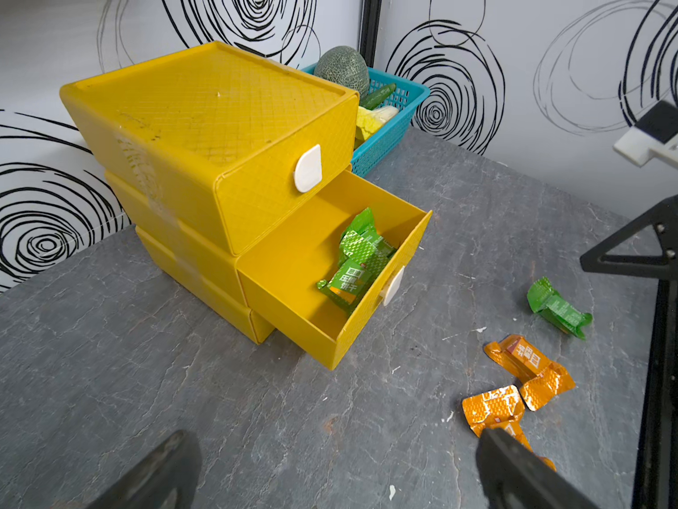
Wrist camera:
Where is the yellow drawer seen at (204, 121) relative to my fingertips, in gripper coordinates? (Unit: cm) left by 11.2 cm / up by 7.9 cm / forward by 21.7 cm
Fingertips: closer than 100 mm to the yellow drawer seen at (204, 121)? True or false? false
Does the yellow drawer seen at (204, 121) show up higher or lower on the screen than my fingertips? higher
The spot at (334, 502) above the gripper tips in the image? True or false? false
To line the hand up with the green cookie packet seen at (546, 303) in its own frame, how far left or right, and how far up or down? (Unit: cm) right by 29.4 cm / down by 13.8 cm
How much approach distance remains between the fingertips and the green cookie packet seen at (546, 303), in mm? 291 mm
